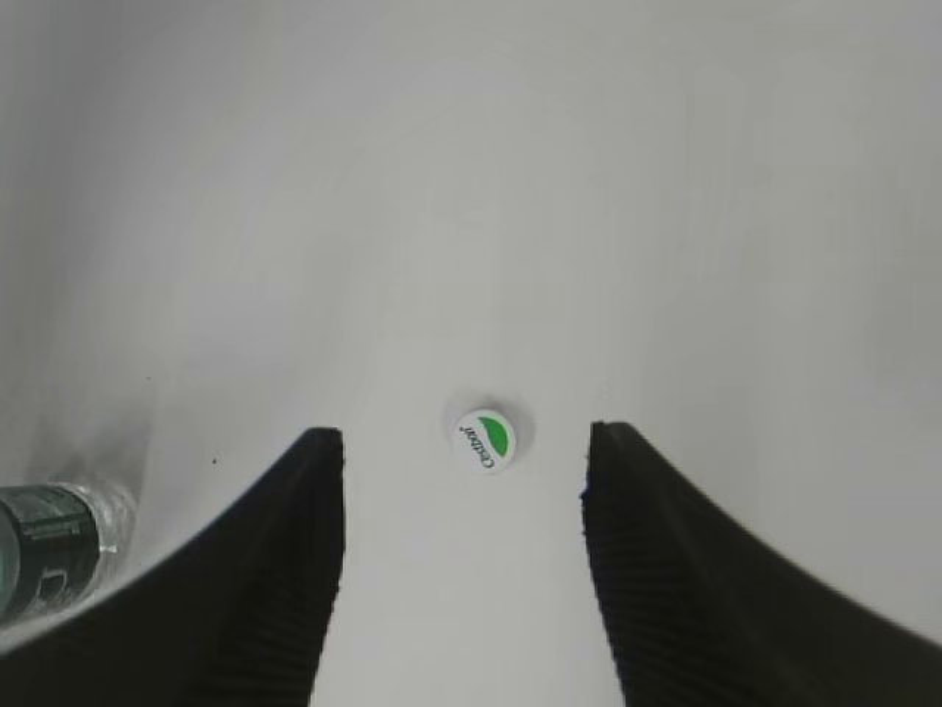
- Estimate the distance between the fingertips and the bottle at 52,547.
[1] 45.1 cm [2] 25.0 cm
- 2
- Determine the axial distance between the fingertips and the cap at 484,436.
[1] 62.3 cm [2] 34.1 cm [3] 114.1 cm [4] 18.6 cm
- 4
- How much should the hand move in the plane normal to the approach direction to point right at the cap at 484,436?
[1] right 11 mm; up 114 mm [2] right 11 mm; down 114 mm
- 2
